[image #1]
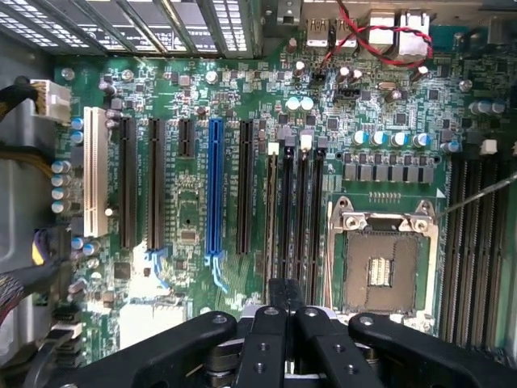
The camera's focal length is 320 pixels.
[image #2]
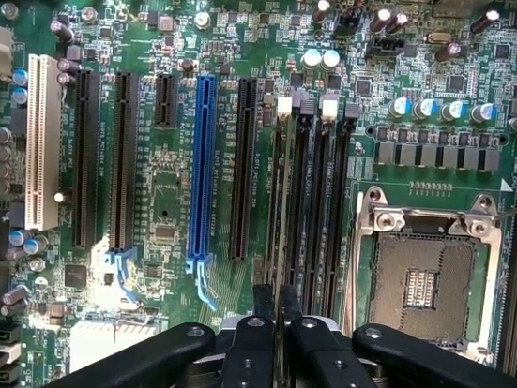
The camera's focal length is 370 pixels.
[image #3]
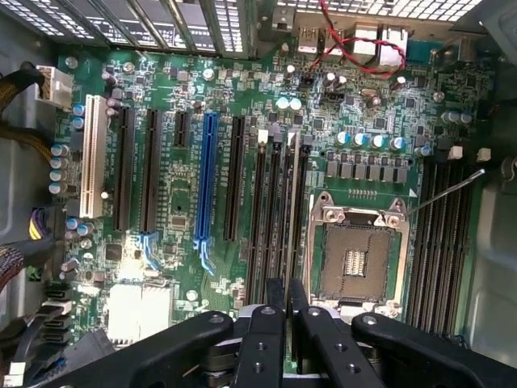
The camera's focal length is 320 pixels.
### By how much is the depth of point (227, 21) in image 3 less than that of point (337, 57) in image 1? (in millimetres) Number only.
35

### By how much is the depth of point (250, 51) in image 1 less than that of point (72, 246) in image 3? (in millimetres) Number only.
35

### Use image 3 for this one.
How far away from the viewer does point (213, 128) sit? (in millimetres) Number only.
224

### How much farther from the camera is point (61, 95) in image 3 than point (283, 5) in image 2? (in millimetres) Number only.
33

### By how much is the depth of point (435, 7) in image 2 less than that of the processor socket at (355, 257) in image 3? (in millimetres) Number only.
60

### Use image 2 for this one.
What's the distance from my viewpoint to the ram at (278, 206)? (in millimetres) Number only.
189

